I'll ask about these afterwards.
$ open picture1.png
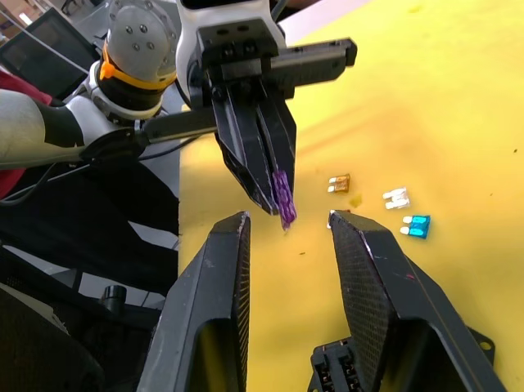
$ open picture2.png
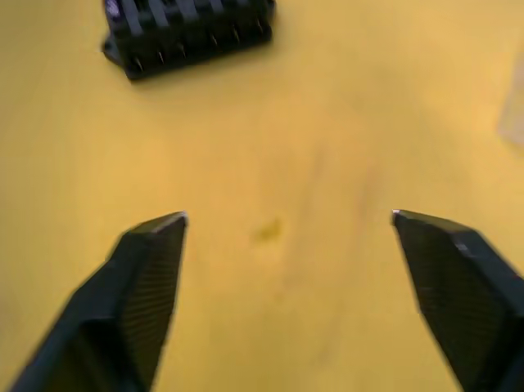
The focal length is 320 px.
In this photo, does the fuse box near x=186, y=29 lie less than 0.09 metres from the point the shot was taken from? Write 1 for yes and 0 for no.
0
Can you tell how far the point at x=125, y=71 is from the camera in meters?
0.192
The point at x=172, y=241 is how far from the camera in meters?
0.090
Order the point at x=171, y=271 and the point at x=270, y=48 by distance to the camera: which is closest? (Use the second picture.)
point at x=171, y=271
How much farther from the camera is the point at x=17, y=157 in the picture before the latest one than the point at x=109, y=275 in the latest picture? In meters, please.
0.206
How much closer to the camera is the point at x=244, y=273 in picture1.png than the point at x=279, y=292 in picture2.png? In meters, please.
0.079
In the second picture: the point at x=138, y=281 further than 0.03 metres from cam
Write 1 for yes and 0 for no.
1
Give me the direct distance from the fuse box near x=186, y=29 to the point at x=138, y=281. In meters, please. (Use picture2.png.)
0.168
